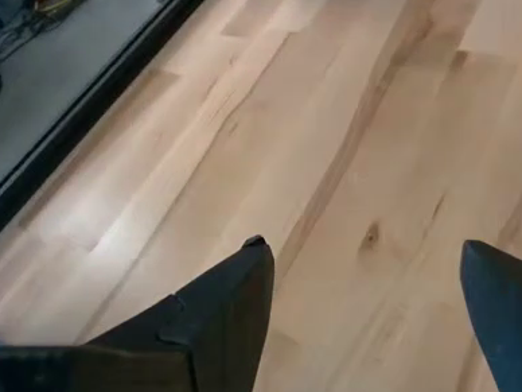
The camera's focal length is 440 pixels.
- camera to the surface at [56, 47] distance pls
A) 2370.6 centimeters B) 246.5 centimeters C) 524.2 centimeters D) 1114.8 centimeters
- B) 246.5 centimeters
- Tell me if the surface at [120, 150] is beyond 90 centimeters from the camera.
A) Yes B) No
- B) No
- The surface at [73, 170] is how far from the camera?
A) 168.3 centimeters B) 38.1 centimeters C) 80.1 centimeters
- B) 38.1 centimeters
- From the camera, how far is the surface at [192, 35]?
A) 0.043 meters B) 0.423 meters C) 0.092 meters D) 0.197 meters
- B) 0.423 meters
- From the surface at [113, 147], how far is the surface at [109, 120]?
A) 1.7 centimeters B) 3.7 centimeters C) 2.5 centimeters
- B) 3.7 centimeters
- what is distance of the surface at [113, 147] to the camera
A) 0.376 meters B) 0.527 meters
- A) 0.376 meters
